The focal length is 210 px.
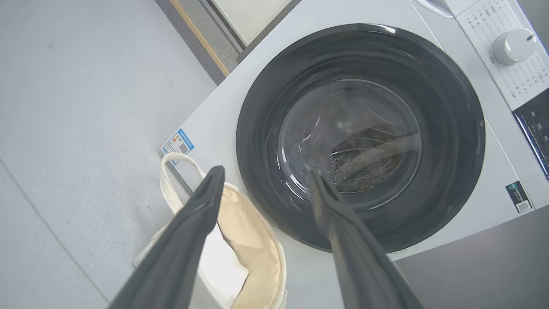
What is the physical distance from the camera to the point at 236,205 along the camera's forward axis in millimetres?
569

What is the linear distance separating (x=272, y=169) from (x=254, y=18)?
3.673 feet

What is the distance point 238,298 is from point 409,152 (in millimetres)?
495

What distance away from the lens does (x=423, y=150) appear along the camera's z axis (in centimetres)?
41.1

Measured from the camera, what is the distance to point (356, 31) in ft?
1.206

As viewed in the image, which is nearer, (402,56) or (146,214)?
(402,56)

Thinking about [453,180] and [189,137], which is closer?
[453,180]

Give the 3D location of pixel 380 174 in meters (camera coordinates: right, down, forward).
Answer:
(0.236, 0.051, 0.470)

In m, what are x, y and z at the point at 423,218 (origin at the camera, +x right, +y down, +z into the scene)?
(0.298, 0.134, 0.416)

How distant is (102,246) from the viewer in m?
0.450

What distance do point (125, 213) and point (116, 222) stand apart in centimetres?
2.9

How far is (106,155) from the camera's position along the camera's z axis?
57.0cm

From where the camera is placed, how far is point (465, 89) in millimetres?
341

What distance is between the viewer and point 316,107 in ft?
1.583

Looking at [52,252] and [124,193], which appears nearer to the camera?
[52,252]

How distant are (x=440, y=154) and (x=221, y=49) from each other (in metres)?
1.217

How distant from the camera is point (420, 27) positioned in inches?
14.10

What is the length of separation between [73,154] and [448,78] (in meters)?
0.821

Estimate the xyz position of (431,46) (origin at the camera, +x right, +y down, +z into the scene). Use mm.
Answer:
(262, -175, 342)

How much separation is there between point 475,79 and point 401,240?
0.332 m

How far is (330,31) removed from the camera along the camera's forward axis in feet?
1.230
